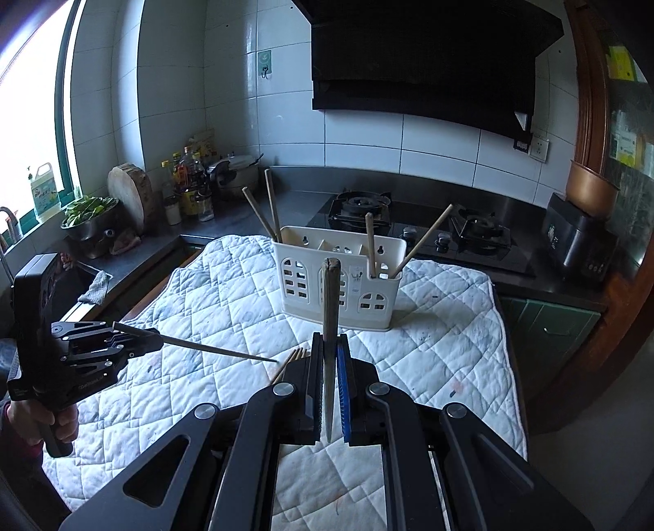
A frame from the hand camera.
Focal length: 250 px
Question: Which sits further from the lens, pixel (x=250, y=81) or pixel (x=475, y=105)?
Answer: Pixel (x=250, y=81) is more distant.

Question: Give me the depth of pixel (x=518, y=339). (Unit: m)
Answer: Pixel (x=518, y=339) sits about 0.631 m away.

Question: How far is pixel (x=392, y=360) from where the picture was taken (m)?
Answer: That's 0.366 m.

